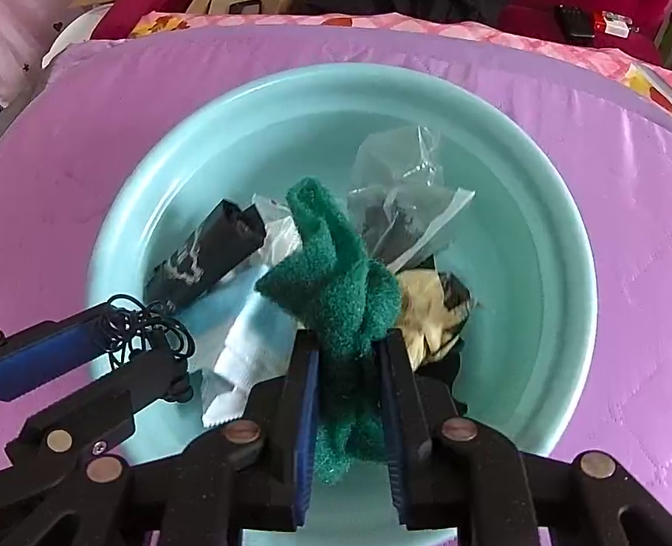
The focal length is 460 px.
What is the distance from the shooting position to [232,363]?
226 millimetres

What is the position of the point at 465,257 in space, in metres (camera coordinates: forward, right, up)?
(0.289, 0.085, 0.009)

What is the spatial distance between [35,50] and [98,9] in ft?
1.231

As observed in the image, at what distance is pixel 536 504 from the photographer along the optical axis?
69mm

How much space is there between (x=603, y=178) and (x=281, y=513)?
0.333 metres

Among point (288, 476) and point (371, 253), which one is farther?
point (371, 253)

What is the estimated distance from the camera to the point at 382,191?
0.818 feet

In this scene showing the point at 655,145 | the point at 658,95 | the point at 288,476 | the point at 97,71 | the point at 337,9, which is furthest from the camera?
the point at 337,9

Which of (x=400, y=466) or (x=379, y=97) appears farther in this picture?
(x=379, y=97)

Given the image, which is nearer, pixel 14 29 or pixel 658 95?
pixel 658 95

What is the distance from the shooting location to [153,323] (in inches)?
5.76

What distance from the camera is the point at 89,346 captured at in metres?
0.135

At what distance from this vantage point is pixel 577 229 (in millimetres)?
200

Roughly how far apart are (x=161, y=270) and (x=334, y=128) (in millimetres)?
140

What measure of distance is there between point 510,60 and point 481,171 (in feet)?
0.581

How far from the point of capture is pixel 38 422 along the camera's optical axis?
97mm

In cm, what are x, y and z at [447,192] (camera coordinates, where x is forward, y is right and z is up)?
(22.3, 5.6, 4.0)

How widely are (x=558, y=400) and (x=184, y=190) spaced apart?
243mm

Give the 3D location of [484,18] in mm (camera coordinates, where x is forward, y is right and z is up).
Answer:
(725, 280, 473)

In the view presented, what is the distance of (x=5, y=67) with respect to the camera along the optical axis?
0.975 meters

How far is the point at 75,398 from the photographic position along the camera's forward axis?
10.8 centimetres

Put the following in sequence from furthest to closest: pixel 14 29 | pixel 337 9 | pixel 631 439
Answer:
pixel 14 29, pixel 337 9, pixel 631 439

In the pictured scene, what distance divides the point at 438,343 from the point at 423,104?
13.8cm
